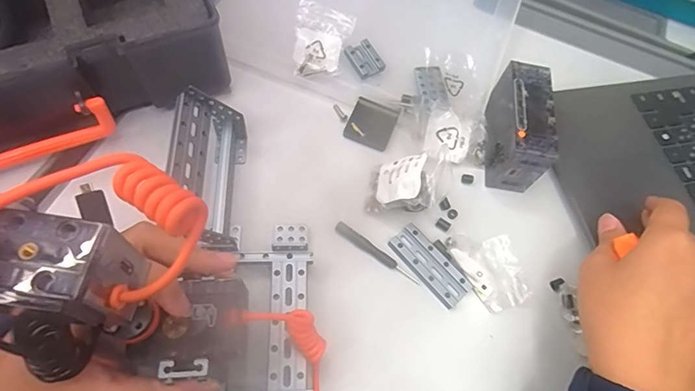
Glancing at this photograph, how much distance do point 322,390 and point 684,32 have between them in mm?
507

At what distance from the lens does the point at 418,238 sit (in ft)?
1.080

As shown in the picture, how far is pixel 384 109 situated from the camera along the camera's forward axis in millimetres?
379

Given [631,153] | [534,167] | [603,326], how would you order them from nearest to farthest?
[603,326] < [534,167] < [631,153]

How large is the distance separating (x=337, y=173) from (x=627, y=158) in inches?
9.72

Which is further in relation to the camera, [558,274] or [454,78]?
[454,78]

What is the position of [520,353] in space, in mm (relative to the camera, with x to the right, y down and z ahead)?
(119, 108, 306)

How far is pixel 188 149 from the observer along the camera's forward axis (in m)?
0.291

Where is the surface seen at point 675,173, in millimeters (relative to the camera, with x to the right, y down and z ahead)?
(273, -18, 370)

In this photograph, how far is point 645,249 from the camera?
26.0 centimetres

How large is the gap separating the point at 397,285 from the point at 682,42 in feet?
1.348

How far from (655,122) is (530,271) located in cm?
19.4

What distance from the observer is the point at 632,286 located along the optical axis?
24.9cm

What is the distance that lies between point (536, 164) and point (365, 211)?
130 mm

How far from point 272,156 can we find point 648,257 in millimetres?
261

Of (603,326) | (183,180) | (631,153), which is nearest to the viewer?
(603,326)

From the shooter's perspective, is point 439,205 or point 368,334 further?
point 439,205

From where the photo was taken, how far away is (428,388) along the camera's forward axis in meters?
0.292

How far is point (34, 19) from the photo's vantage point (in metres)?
0.323

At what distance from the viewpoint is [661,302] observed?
240mm

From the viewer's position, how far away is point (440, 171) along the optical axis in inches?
14.00

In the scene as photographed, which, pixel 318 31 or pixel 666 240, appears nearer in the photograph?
pixel 666 240

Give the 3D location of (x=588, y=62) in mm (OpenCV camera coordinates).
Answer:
(230, -127, 422)
